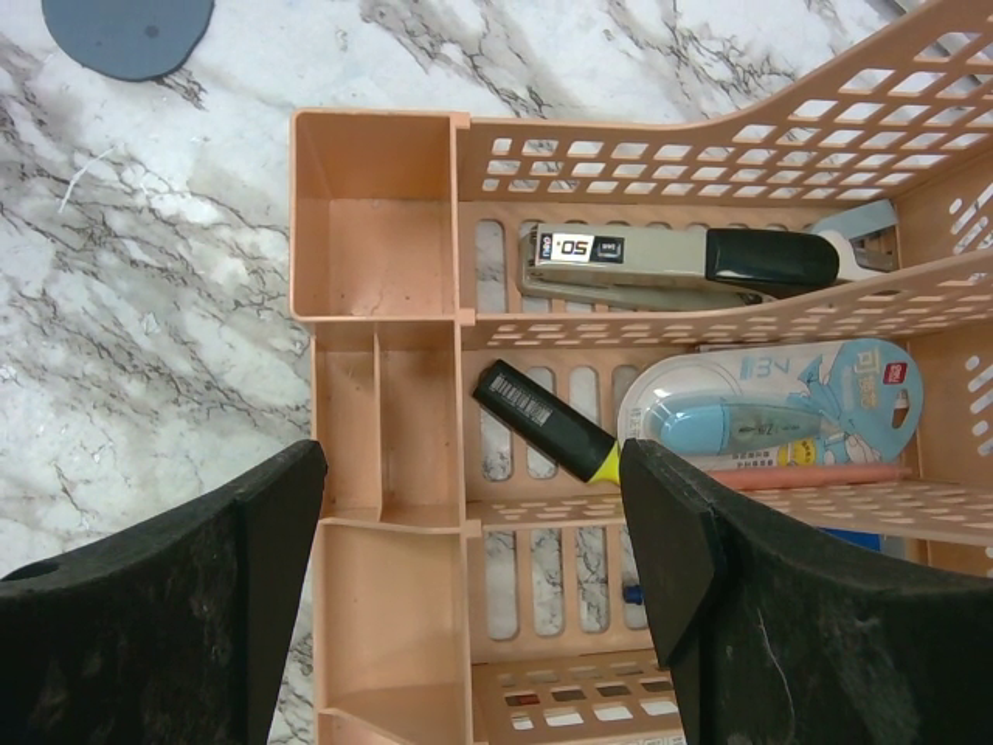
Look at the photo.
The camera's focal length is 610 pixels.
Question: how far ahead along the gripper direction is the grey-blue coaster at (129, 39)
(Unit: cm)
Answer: 25.6 cm ahead.

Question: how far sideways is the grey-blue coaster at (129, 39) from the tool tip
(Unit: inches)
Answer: Looks like 7.1 in to the left.

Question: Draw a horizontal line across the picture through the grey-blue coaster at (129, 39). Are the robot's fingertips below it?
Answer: Yes.

